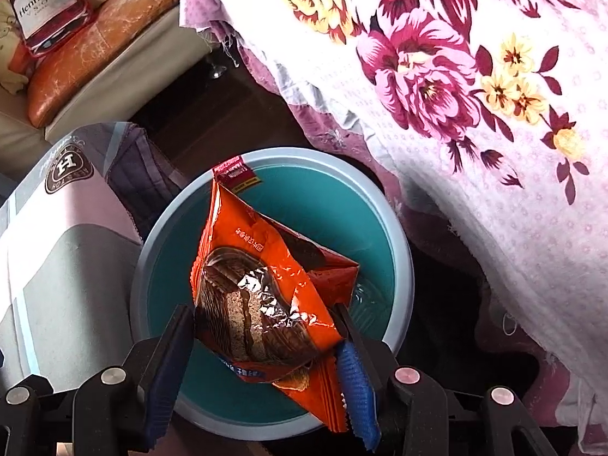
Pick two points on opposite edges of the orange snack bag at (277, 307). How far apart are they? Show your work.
Real size ≈ 5.7 cm
Edges: (238, 375), (316, 243)
Size in the image = sqrt((316 - 238)^2 + (375 - 243)^2) = 153 px
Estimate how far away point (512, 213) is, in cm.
18.8
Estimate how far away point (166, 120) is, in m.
1.16
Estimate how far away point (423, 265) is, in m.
0.46
